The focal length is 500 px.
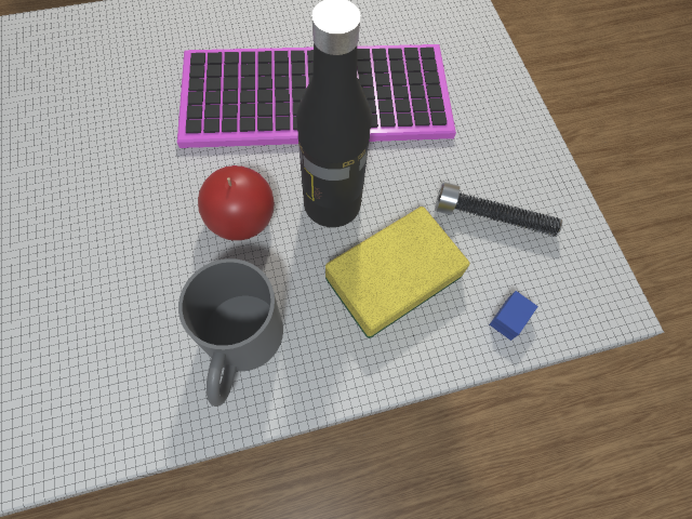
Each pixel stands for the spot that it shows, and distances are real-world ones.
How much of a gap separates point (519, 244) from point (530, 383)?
0.839m

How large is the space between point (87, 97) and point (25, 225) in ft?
0.539

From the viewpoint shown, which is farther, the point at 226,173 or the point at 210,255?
the point at 210,255

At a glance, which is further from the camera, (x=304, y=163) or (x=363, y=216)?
(x=363, y=216)

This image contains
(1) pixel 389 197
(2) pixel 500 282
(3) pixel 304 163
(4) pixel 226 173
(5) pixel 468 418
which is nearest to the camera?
(3) pixel 304 163

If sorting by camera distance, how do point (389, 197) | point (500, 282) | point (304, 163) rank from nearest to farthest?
point (304, 163)
point (500, 282)
point (389, 197)

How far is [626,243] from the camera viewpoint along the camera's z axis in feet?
4.589

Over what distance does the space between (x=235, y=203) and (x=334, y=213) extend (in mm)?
96

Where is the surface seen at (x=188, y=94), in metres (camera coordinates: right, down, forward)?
(-0.173, -0.181, 0.552)

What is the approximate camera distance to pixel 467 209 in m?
0.504

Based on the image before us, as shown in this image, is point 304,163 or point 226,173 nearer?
point 304,163

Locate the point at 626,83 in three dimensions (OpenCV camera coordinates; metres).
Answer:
(0.912, -0.571, 1.631)

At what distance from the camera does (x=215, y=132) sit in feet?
1.759

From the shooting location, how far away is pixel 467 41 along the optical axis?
0.621 m

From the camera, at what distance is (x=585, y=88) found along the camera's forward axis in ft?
5.308

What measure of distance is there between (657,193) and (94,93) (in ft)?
4.916

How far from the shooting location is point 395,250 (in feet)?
1.532

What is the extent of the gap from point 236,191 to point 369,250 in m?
0.132

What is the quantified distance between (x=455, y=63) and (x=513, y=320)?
32.9 centimetres

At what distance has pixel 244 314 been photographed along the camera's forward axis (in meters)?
0.469

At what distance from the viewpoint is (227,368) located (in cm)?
42.7

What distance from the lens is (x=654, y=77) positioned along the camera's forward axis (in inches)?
64.82

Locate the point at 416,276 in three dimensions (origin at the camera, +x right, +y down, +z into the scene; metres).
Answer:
(0.065, 0.015, 0.457)
